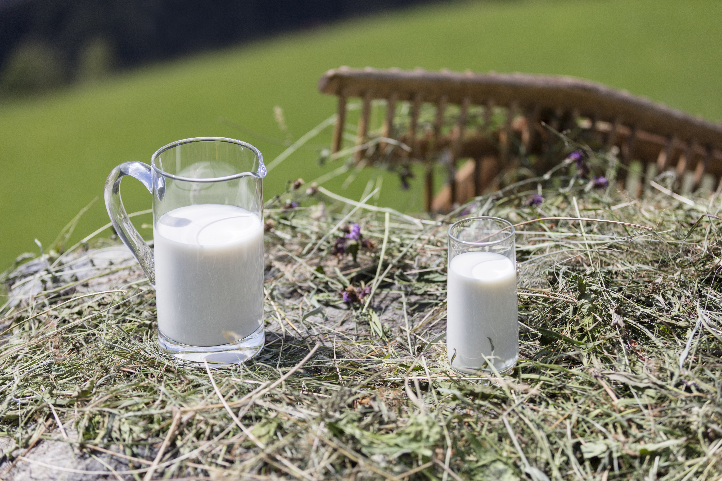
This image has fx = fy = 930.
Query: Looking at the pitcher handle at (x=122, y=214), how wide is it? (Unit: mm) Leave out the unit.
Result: 47
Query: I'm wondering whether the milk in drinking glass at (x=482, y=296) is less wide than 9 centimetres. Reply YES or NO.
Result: YES
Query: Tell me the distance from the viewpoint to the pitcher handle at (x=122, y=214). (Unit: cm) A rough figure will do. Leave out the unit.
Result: 89
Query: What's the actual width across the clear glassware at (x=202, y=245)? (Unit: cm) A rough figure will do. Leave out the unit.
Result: 12
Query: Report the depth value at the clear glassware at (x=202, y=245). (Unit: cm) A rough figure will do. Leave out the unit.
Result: 84
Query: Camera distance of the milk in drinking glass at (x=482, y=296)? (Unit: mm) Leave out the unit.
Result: 837
